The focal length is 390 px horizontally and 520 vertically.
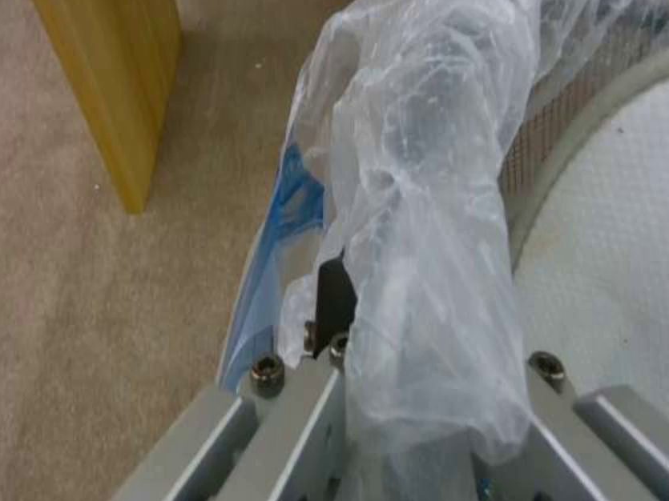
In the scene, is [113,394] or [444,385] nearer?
[444,385]

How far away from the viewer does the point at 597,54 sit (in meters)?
0.150

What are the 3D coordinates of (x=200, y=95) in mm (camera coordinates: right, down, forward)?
(-246, -216, 732)

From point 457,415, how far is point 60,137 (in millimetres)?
784

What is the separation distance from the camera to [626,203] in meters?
0.144

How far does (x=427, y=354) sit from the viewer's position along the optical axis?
84 mm

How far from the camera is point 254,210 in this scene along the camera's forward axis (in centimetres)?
60.6

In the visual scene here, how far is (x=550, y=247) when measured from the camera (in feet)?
0.534

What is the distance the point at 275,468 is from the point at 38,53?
964 millimetres

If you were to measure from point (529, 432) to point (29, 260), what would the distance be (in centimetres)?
66.6

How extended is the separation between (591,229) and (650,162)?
0.025 m

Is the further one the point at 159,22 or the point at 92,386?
the point at 159,22

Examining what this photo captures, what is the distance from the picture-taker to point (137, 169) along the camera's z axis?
0.586m

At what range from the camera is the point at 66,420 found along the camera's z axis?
45.3cm

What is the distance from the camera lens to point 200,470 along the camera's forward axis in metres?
0.073

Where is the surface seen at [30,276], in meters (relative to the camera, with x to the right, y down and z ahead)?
(-0.415, 0.027, 0.542)

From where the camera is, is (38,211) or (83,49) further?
(38,211)
